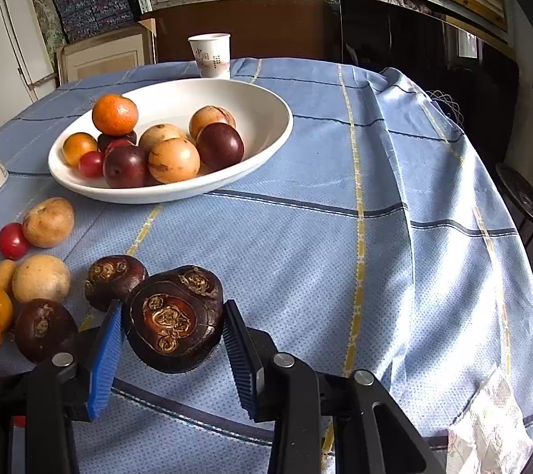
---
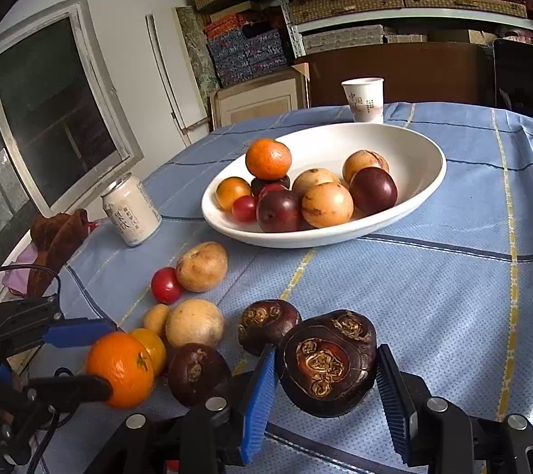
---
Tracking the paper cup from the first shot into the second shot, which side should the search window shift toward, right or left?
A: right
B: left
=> A
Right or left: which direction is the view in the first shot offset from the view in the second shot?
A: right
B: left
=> A
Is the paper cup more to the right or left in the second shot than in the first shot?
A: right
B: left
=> A
